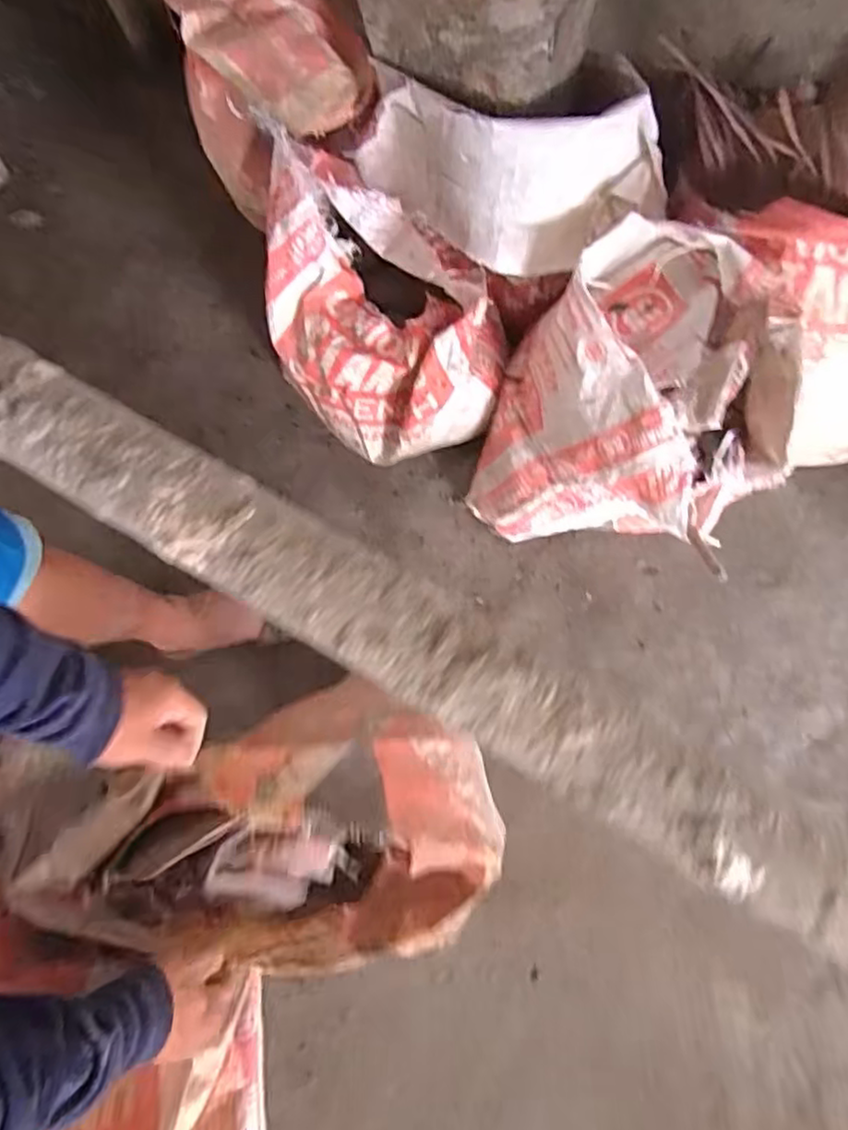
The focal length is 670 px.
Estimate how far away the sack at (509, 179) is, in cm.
70.8
